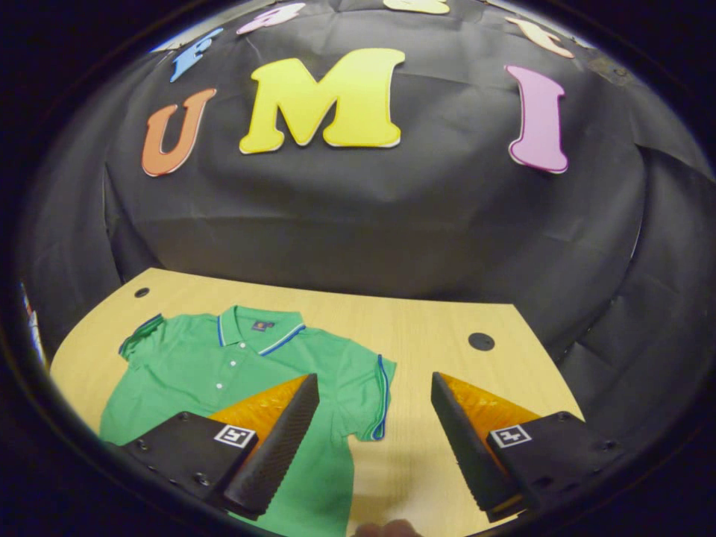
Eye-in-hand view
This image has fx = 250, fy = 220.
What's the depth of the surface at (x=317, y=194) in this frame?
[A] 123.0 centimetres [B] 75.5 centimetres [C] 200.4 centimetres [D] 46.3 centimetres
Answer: [D] 46.3 centimetres
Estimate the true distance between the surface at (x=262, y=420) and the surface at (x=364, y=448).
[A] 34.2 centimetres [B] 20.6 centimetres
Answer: [B] 20.6 centimetres
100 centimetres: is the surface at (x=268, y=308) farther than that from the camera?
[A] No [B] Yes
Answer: [A] No
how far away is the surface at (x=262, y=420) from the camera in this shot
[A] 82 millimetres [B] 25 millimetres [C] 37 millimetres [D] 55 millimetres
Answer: [A] 82 millimetres
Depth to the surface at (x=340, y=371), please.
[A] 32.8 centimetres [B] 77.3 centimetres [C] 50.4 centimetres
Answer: [A] 32.8 centimetres
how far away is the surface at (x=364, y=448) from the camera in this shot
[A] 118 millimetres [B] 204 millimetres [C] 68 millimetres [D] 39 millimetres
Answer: [B] 204 millimetres
